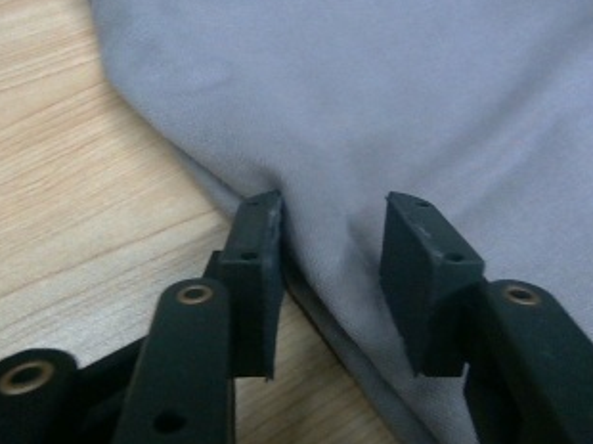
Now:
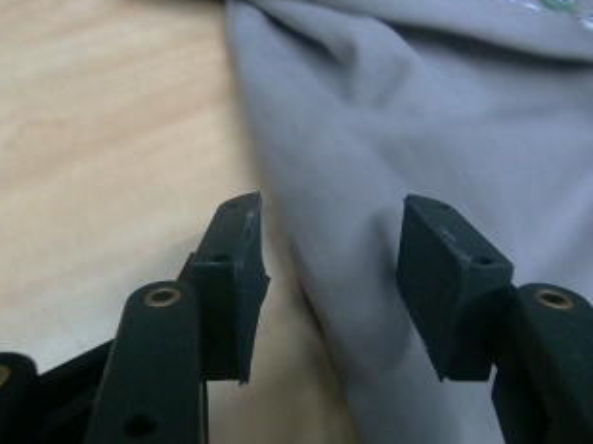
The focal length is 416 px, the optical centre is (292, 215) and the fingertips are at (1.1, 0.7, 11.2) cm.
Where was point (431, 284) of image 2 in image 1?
[411, 283]
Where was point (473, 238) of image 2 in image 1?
[448, 234]
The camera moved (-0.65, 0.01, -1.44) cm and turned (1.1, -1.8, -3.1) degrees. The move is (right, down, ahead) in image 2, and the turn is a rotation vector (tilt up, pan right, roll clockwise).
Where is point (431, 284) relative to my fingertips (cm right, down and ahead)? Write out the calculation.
In image 1: (411, 283)
Lens distortion: small
With the camera's turn undone = (411, 283) rotated by (-1.1, 1.8, 3.1) degrees = (422, 299)
Disparity in y = 299 − 284 = 15 px
Pixels from centre = 299 − 215 = 84 px
Depth = (focal length × move down − pixels from centre × move ahead) / disparity = (416 × 0.01 − 84 × (-1.44)) / 15 = (4.16 − (-120.96)) / 15 = 125.12 / 15 = 8.3 cm
Right of the camera = (x − centre x) × depth / focal length = (431 − 292) × 8.3 / 416 = 2.8 cm
Down from the camera = (y − centre y) × depth / focal length = (284 − 215) × 8.3 / 416 = 1.4 cm
From the fingertips = (right, down, depth) − fingertips = (2.8, 1.4, 8.3) − (1.1, 0.7, 11.2) = (1.7, 0.7, -2.9) cm
Between the fingers? maybe
